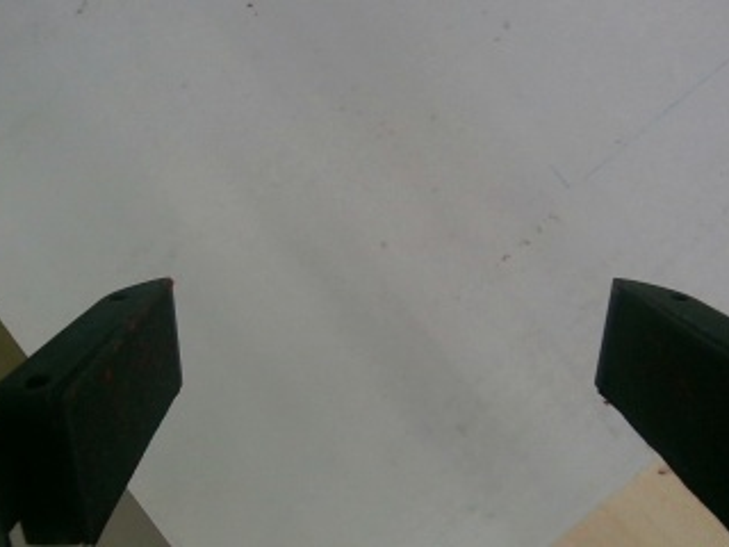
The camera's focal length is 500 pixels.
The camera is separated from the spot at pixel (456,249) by 0.236 meters.
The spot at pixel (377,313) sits 0.233 meters from the camera.
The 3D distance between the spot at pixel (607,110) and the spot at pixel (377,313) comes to 0.147 meters.
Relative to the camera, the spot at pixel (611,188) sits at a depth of 0.240 meters.
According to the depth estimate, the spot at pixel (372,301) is 0.233 meters from the camera.
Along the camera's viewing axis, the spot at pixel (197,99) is 0.234 meters out.
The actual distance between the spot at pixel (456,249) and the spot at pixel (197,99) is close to 0.144 meters.
